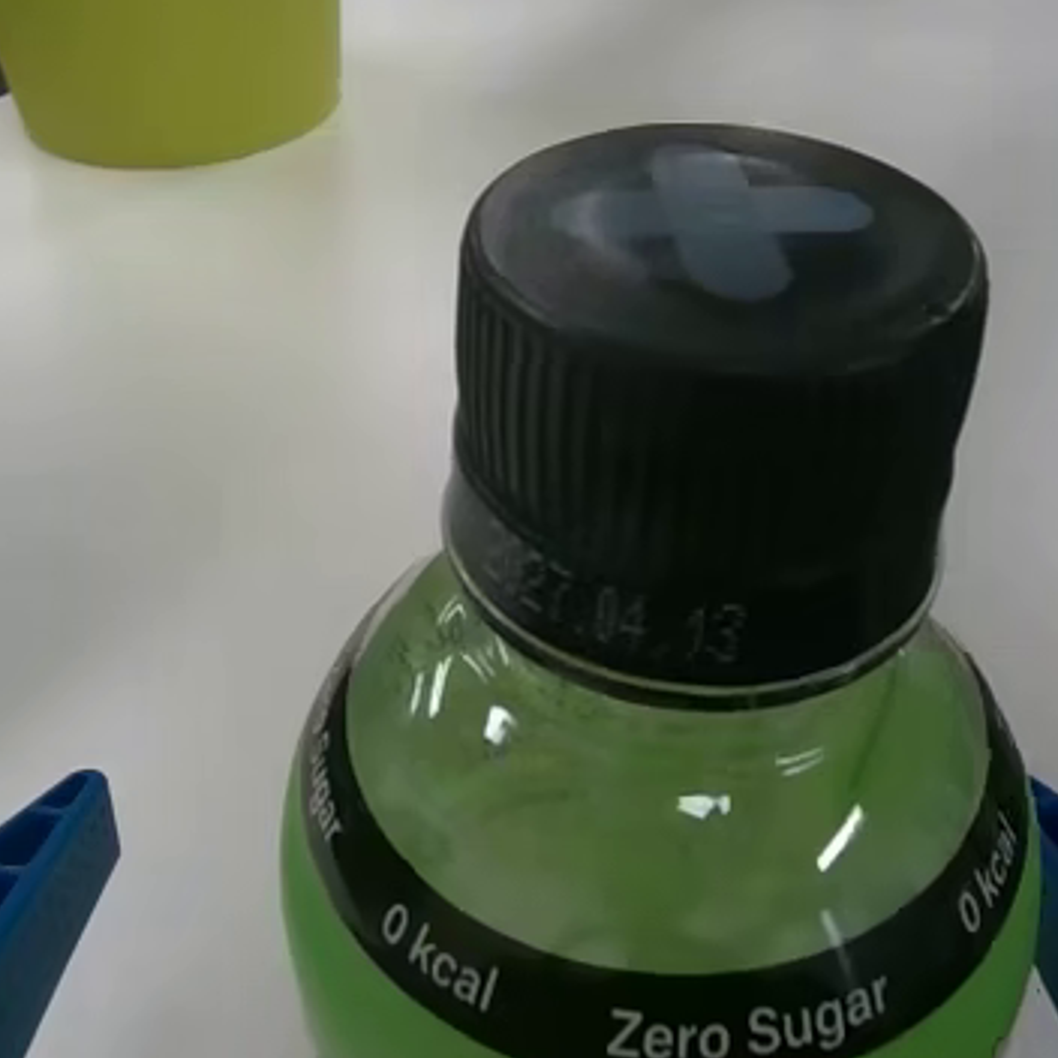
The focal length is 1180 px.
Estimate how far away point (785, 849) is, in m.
0.07
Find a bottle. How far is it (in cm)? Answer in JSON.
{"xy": [641, 918], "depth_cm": 7.4}
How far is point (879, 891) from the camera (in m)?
0.08
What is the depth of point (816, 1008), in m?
0.07
